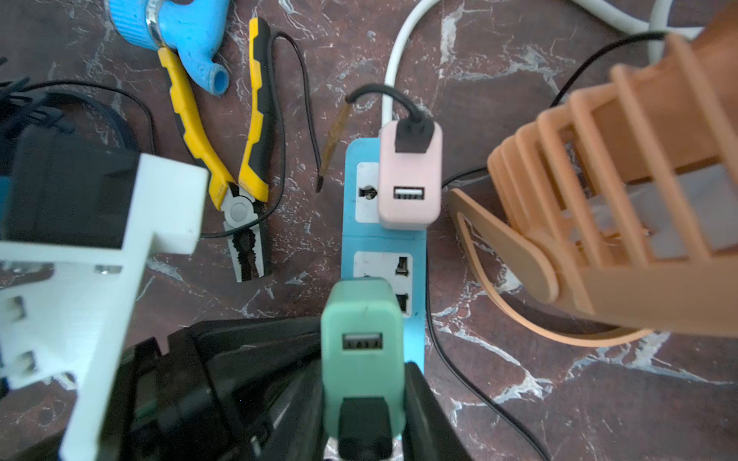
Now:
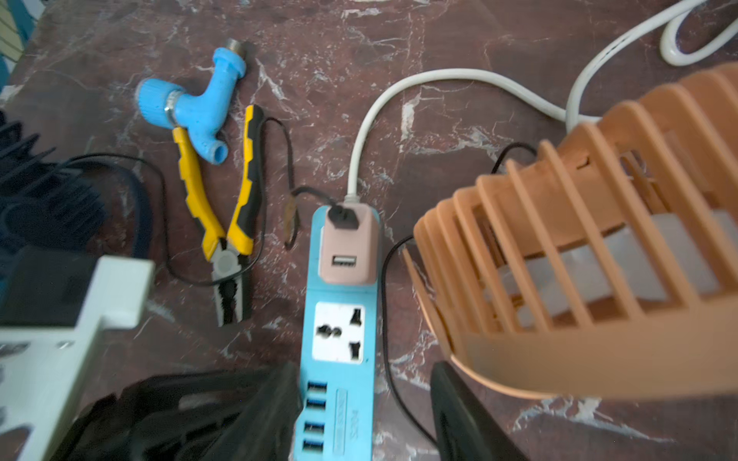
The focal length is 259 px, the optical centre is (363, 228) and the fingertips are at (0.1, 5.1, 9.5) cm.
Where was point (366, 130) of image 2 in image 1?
[401, 49]
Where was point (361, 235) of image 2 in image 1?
[430, 160]
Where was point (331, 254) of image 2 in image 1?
[391, 185]
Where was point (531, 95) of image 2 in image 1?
[601, 4]
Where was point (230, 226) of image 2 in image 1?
[240, 169]
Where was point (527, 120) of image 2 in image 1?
[593, 36]
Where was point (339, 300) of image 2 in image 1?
[382, 247]
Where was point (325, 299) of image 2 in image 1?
[365, 247]
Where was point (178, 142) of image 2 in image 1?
[166, 66]
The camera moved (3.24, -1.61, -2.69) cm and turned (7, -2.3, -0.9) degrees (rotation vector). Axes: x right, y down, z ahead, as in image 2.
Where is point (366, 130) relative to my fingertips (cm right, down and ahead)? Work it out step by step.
In image 1: (401, 49)
Lens distortion: small
Corrected for the turn = (401, 49) rotated by (-7, 2.3, 0.9) degrees = (411, 92)
Parallax in x = 411 - 366 = 45 px
Pixels from centre = 411 - 363 = 48 px
Depth = (focal length · move right - pixels from centre · move ahead) / parallax = (259 · 3.24 - 48 · (-2.69)) / 45 = (839.16 - (-129.12)) / 45 = 968.28 / 45 = 21.5 cm
Right of the camera ≈ 0.3 cm
Down from the camera ≈ -7.6 cm
From the fingertips = (right, down, depth) - fingertips = (0.3, -7.6, 21.5) - (0.1, 5.1, 9.5) = (0.2, -12.7, 12.0) cm
Is that point where the fingertips would close? no
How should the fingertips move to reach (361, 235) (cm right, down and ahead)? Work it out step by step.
In image 1: (430, 160)
Lens distortion: small
Corrected for the turn = (430, 160) rotated by (-7, 2.3, 0.9) degrees = (440, 193)
Parallax in x = 440 - 361 = 79 px
Pixels from centre = 440 - 363 = 77 px
Depth = (focal length · move right - pixels from centre · move ahead) / parallax = (259 · 3.24 - 77 · (-2.69)) / 79 = (839.16 - (-207.13)) / 79 = 1046.29 / 79 = 13.2 cm
Right of the camera = (x - centre x) · depth / focal length = (361 - 363) · 13.2 / 259 = -0.1 cm
Down from the camera = (y - centre y) · depth / focal length = (235 - 228) · 13.2 / 259 = 0.4 cm
From the fingertips = (right, down, depth) - fingertips = (-0.1, 0.4, 13.2) - (0.1, 5.1, 9.5) = (-0.2, -4.7, 3.7) cm
Is that point where the fingertips would close? no
